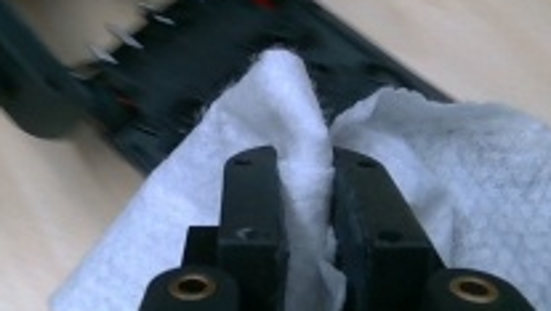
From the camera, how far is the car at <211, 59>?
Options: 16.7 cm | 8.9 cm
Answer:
16.7 cm
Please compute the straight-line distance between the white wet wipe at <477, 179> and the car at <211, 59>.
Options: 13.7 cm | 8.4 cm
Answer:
8.4 cm
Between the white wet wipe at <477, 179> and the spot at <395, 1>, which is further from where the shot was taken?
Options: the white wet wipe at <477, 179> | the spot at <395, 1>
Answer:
the spot at <395, 1>
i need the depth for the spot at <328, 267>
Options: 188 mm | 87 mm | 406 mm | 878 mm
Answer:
87 mm
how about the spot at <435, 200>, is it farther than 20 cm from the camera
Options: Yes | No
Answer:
No
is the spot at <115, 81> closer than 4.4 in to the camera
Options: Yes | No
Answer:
No
